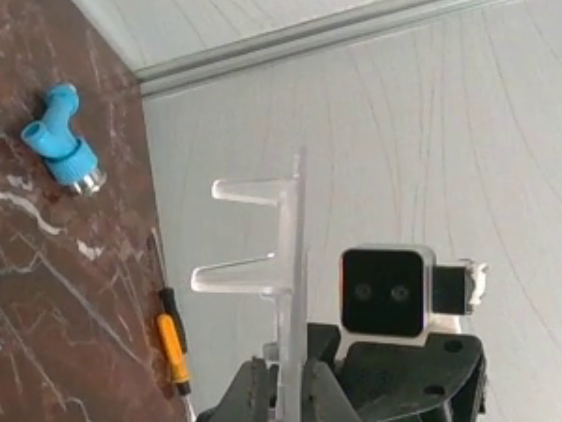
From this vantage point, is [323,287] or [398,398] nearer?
[398,398]

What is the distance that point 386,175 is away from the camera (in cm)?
85.7

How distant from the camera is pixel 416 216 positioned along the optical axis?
83.6 cm

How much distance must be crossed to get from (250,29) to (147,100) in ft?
0.507

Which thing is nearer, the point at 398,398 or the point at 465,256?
the point at 398,398

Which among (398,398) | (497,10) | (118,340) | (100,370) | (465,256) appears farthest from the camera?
(497,10)

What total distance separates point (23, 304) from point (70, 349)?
0.066m

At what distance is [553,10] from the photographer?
86.9 centimetres

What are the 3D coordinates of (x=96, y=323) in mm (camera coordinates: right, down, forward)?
(-156, 96, 616)

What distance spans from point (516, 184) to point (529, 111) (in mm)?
88

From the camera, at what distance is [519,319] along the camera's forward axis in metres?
0.782

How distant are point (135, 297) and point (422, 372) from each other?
1.597ft

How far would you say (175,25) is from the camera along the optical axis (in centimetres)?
87.6

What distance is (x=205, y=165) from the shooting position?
895mm

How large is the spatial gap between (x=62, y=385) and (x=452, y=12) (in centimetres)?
63.0

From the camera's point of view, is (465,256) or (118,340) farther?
(465,256)

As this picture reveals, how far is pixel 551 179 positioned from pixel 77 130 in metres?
0.507

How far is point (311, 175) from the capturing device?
0.872 metres

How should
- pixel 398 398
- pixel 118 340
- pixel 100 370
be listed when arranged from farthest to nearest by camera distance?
pixel 118 340 > pixel 100 370 > pixel 398 398

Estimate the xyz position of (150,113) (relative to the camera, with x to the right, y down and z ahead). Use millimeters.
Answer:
(-161, -118, 925)

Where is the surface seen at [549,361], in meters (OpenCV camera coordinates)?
(0.286, 0.160, 0.764)

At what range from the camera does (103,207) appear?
70.4 centimetres

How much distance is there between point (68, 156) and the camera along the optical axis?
58.6cm
